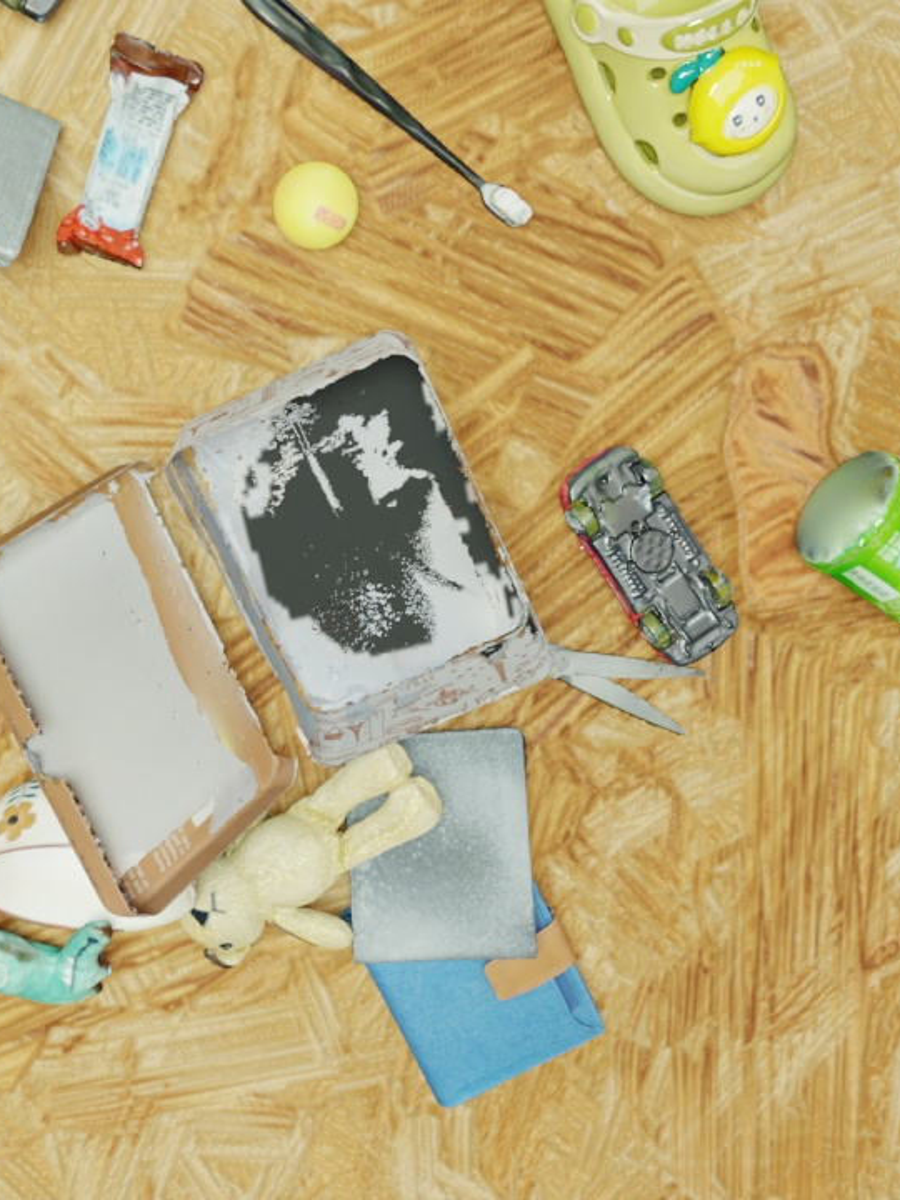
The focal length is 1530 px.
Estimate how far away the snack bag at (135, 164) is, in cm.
71.1
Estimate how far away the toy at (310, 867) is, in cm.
77.1
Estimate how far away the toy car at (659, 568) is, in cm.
79.4
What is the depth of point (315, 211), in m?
0.705
